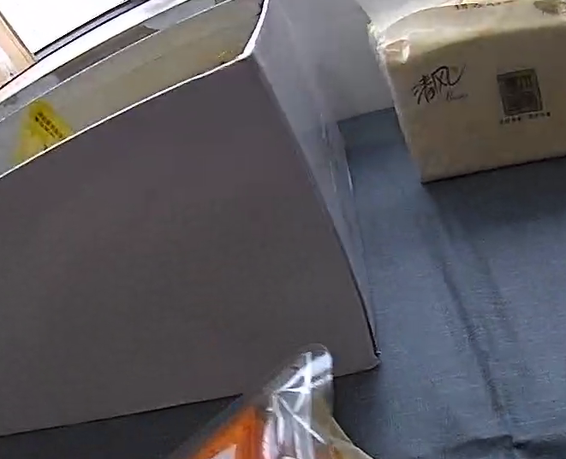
Input: Check whether the camera can see a tissue pack.
Output: Yes.
Input: Which would the camera see as farther away: point (389, 132) or point (10, 250)?
Output: That would be point (389, 132).
